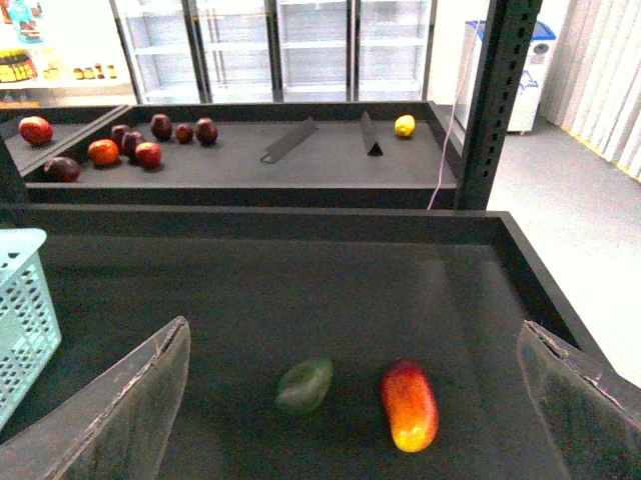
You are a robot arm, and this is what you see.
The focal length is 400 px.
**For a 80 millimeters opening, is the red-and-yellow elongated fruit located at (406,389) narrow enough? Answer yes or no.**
Yes.

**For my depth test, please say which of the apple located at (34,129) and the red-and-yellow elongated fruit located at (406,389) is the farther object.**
apple

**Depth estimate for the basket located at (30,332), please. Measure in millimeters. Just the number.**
548

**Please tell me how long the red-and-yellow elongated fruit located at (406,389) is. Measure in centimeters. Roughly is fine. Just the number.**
11

